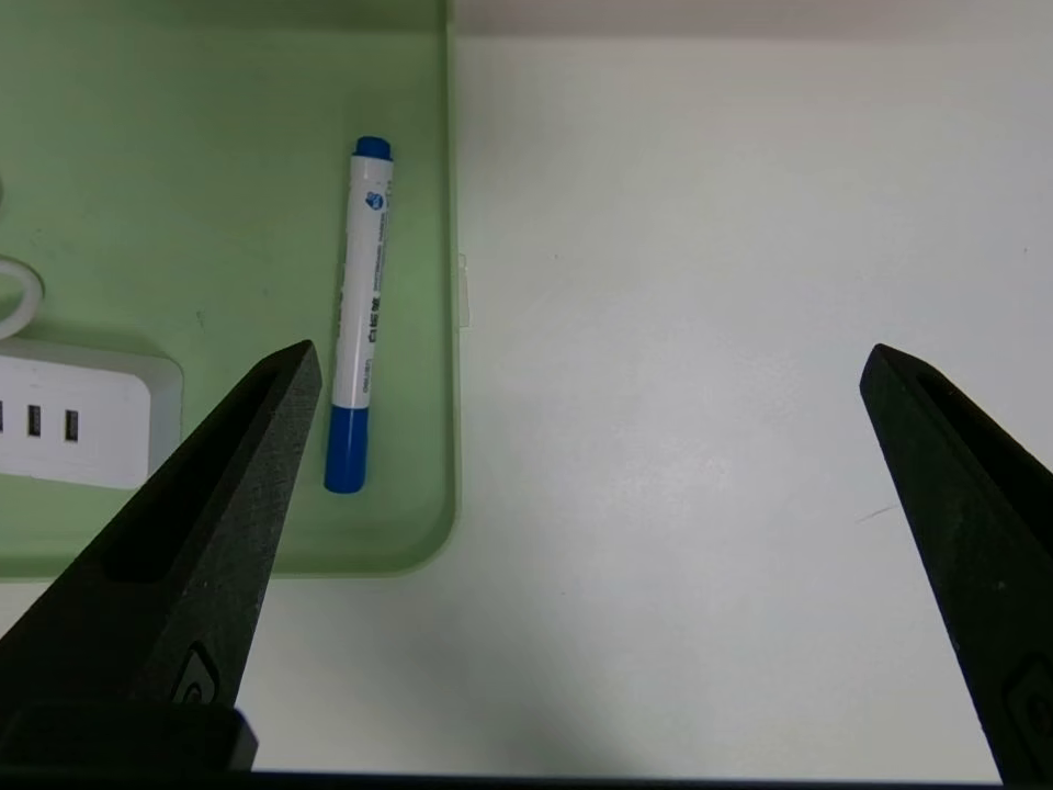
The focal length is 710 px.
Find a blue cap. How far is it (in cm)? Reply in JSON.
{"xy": [348, 451], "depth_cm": 30.0}
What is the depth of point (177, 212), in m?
0.287
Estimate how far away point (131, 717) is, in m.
0.058
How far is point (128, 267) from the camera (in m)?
0.291
